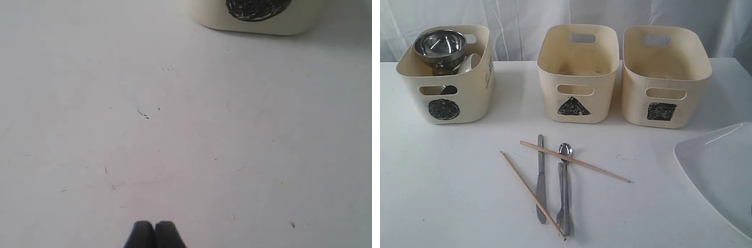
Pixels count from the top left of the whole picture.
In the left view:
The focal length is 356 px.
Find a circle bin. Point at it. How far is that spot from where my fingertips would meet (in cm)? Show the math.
Where the fingertips would meet: at (153, 247), depth ≈ 12.0 cm
Circle bin: at (256, 8), depth ≈ 37.5 cm
Forward = object depth - fingertip depth = 37.5 - 12.0 = 25.5 cm
Right of the fingertips ≈ 11.0 cm
Down from the fingertips ≈ -18.1 cm
Total distance = √(forward² + right² + down²) = √(25.5² + 11.0² + (-18.1)²) = 33.1 cm
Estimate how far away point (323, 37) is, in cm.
41.5
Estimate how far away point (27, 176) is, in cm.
26.2
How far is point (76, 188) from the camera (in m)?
0.258
